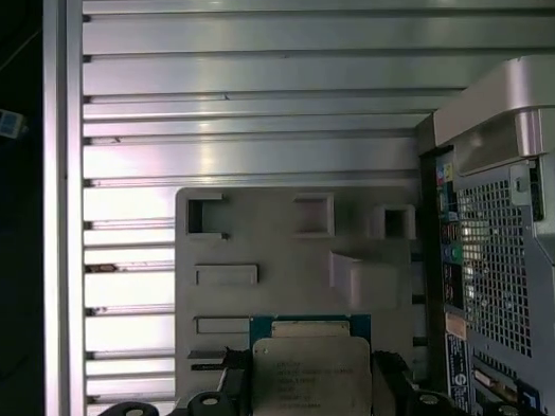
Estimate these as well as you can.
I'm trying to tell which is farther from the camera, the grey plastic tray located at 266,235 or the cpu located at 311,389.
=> My answer is the grey plastic tray.
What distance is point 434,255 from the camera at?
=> It's roughly 37.9 cm from the lens.
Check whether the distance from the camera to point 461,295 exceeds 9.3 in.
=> Yep.
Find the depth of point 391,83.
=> Looks like 40.1 cm.
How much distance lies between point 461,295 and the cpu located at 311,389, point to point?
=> The distance is about 23.7 cm.
